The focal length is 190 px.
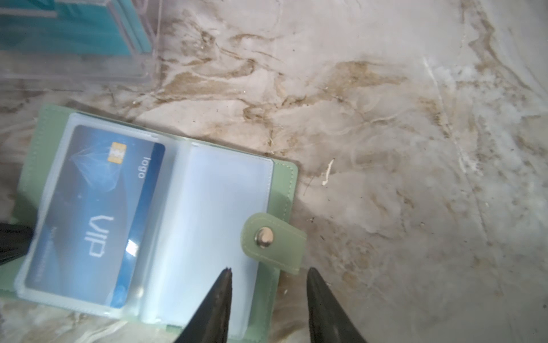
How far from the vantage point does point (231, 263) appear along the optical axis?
0.113 metres

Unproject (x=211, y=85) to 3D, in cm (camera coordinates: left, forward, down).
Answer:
(4.1, 13.4, -5.4)

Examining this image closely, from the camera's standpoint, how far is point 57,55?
0.125 metres

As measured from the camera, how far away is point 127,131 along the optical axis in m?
0.115

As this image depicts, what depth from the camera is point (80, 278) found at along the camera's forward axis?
10.3 centimetres

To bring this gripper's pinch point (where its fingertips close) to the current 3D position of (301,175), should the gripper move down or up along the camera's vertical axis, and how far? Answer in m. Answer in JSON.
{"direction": "up", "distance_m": 0.047}

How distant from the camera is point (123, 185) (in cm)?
11.1

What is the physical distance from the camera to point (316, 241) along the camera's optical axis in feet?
0.413

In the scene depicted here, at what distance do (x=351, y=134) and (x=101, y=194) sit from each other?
16.1cm

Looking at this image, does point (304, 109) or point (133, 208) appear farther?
point (304, 109)

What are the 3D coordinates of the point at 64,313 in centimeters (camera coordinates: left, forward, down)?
(11.7, 10.9, 7.7)

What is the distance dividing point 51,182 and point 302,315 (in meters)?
0.165

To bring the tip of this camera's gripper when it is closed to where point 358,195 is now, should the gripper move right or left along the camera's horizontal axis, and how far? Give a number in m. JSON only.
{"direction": "right", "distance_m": 0.062}

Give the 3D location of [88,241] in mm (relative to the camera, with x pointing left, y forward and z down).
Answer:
(100, 106, 37)

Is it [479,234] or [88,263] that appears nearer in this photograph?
[88,263]

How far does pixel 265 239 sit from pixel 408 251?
103mm

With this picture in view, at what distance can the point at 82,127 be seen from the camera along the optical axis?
0.114 metres

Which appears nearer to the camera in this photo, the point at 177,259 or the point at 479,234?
the point at 177,259

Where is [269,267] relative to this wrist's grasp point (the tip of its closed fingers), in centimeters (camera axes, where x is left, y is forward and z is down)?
(-0.1, 2.1, 0.5)

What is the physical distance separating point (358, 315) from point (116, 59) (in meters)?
0.222

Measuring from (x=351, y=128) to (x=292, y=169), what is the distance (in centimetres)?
5.4

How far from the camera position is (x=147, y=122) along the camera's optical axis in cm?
12.7

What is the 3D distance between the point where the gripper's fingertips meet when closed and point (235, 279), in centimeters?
2.8

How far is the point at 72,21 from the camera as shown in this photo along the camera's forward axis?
10.8cm

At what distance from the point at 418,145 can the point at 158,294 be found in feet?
0.629
